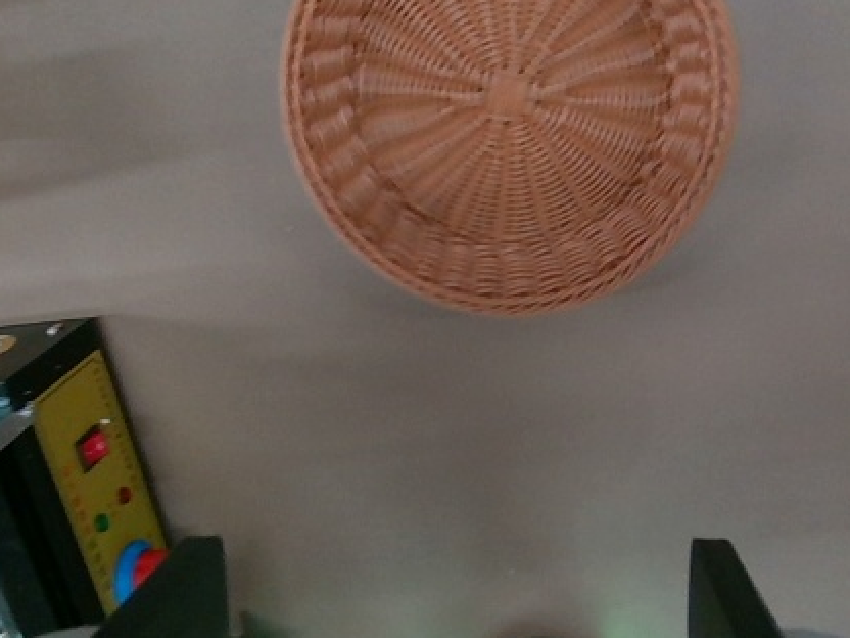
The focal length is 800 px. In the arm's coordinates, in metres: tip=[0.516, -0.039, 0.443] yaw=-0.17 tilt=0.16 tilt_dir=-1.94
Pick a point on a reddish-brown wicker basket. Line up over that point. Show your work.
Reddish-brown wicker basket: at (509, 76)
Going straight down, the gripper lands at: (520, 178)
Gap right in the picture: about -0.007 m
Gap up in the picture: about 0.071 m
Picture right, in the arm's axes = (cos(yaw), sin(yaw)) = (cos(-0.17), sin(-0.17)) = (0.986, -0.169)
Picture up, in the arm's axes = (-sin(yaw), cos(yaw)) = (0.169, 0.986)
Move = gap right * picture right + gap up * picture up = -0.007 * (0.986, -0.169) + 0.071 * (0.169, 0.986) = (0.005, 0.071) m
Target = tip + move = (0.516, -0.039) + (0.005, 0.071) = (0.521, 0.032) m
Distance to move = sqrt(0.005^2 + 0.071^2) = 0.071 m
Lined up already (within 0.02 m)? 0.071 >= 0.02, so no
